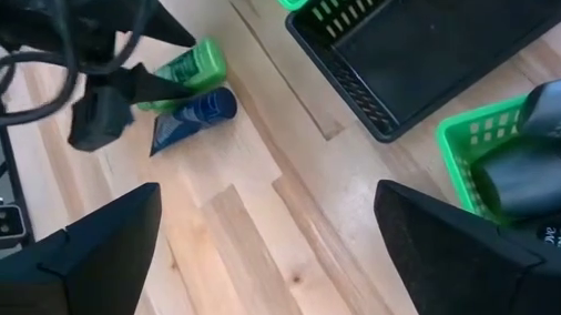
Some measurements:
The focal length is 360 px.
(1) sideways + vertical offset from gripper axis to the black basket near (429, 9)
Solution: Right by 12.3 centimeters, up by 5.3 centimeters.
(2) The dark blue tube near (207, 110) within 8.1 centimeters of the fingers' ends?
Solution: No.
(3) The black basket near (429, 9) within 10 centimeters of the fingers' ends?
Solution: No.
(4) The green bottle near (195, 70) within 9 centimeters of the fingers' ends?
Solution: No.
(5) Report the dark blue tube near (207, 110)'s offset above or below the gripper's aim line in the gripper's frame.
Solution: Down by 2.7 centimeters.
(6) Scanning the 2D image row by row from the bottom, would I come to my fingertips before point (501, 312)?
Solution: No.
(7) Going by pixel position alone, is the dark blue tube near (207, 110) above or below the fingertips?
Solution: Above.
